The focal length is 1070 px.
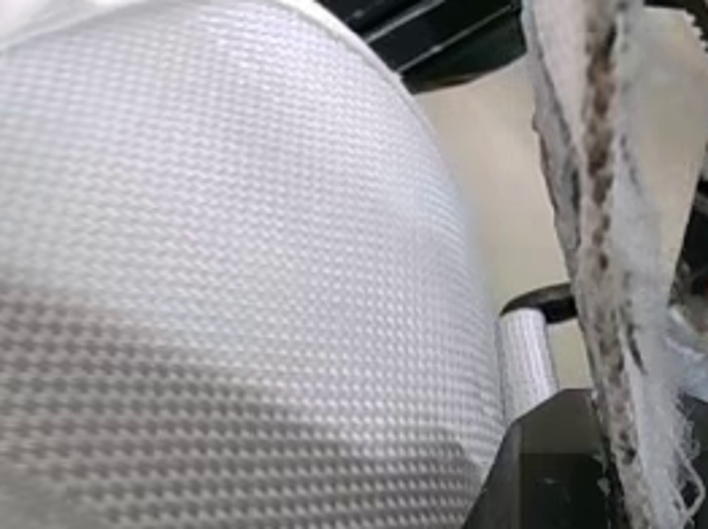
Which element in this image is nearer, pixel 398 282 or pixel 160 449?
pixel 160 449

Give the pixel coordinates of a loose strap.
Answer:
[598, 90]

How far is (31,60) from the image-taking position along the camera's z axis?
0.326ft

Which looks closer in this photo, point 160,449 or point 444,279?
point 160,449

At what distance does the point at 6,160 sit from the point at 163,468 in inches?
1.11

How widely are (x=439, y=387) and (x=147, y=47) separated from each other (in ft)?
0.142

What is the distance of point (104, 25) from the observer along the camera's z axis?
107 millimetres

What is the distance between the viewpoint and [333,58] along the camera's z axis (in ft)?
0.411

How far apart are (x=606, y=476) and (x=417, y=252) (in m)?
0.051

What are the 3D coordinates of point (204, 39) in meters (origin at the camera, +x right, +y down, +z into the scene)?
(-0.015, -0.023, 0.112)

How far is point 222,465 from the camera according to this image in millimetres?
81

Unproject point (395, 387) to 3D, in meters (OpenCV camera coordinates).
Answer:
(0.004, 0.012, 0.101)

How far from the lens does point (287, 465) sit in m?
0.085

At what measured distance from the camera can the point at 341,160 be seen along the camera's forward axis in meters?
0.116

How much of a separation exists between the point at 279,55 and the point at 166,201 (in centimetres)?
3.1

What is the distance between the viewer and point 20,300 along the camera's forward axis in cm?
8.0

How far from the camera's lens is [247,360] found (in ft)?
0.290
